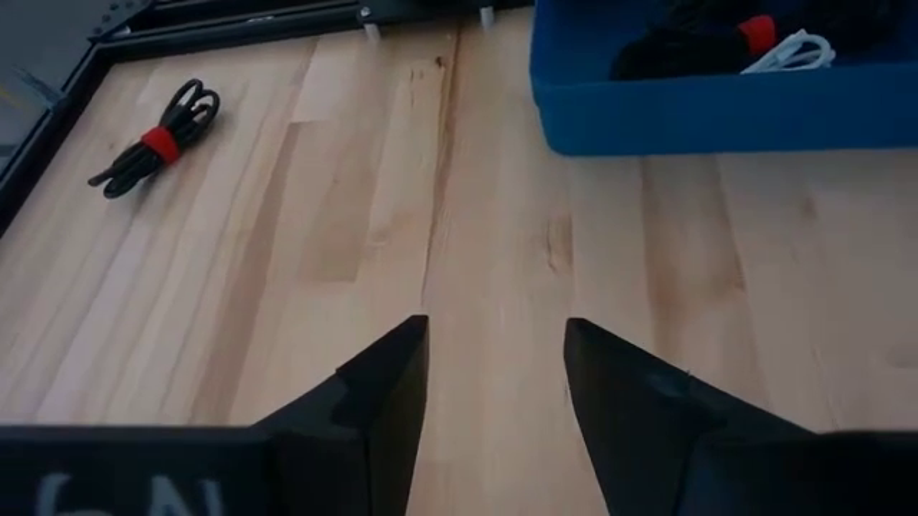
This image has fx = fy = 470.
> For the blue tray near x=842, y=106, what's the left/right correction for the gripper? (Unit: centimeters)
Right: 19.7 centimetres.
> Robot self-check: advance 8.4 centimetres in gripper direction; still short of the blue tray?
Yes.
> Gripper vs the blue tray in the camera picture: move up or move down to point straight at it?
Up.
